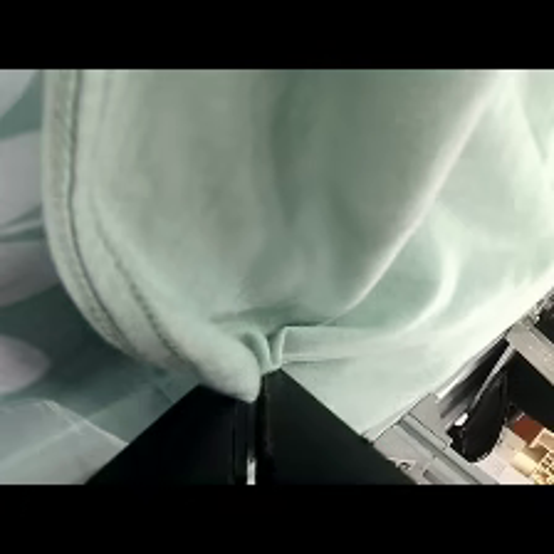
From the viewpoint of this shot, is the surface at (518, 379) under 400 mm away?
No.

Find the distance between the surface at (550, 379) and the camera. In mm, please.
Estimated at 518 mm.

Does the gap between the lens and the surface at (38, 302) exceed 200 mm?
No.

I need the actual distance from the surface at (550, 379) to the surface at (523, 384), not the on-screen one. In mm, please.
Estimated: 29 mm.

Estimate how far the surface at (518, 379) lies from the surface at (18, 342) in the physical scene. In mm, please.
About 523 mm apart.

